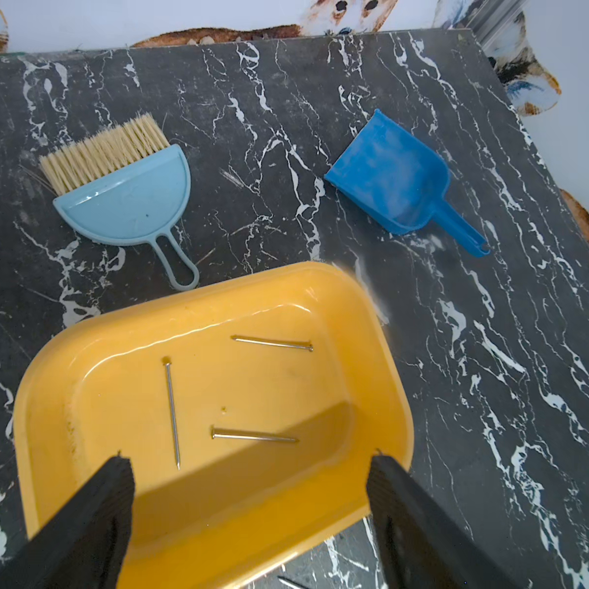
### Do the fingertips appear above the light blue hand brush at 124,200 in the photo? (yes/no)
No.

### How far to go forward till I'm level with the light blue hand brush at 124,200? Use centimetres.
Around 22.1 centimetres to go.

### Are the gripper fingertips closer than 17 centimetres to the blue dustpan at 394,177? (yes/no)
No.

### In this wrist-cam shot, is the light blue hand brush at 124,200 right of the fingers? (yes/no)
No.

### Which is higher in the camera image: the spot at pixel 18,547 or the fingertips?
In the camera image, the fingertips appear higher than the spot at pixel 18,547.

